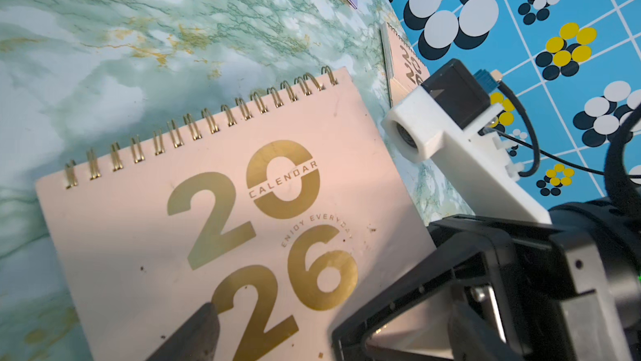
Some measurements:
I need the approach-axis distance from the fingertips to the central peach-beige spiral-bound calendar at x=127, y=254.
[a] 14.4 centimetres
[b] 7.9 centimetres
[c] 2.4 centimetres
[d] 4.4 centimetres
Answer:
[c]
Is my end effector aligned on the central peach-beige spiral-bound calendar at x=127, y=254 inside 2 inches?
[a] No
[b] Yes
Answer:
[a]
